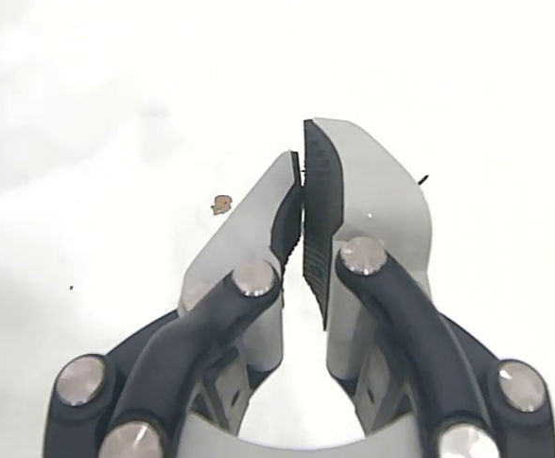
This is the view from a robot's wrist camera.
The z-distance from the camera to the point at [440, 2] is 12.6 in.
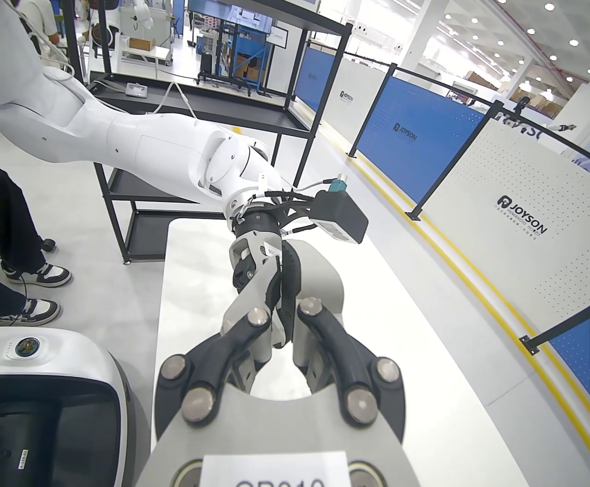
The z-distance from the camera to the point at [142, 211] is 39.1 in.
